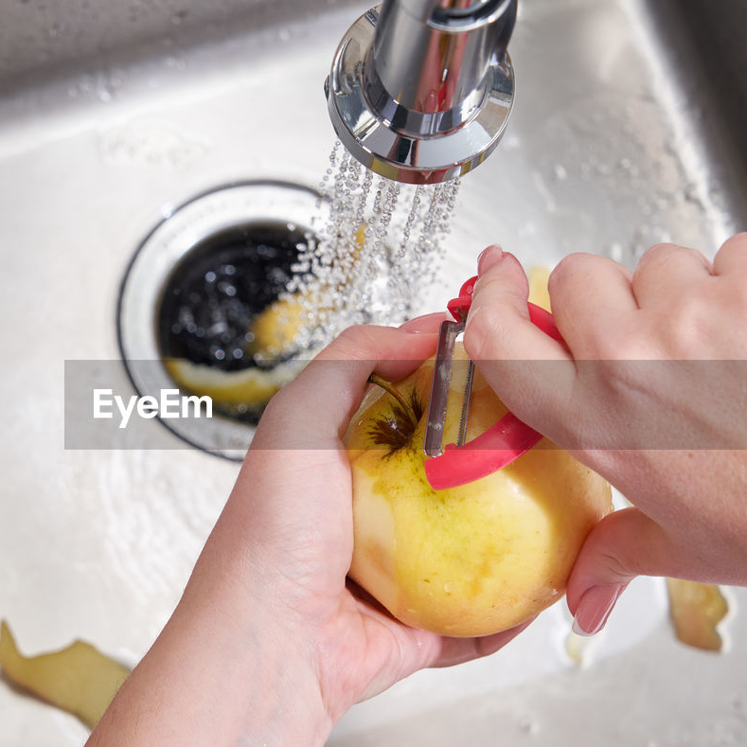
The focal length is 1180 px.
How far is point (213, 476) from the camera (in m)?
0.470
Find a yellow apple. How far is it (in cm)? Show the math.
Location: (461, 525)
Edges: (346, 435), (562, 591)
Span in the image = sqrt((562 - 346)**2 + (591 - 435)**2) = 266 px
Real span ~ 7.6 cm
Depth = focal length * real span / span in the image = 1180 * 7.6 / 266 = 33.7 cm
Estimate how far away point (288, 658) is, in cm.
36.8
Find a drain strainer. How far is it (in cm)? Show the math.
Location: (214, 303)
Edges: (180, 436), (247, 182)
Span in the image = sqrt((247 - 180)**2 + (436 - 182)**2) = 263 px
Real span ~ 10.6 cm
Depth = focal length * real span / span in the image = 1180 * 10.6 / 263 = 47.6 cm
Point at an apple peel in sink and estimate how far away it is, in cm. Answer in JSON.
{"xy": [63, 675], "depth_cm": 45.1}
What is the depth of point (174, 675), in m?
0.354
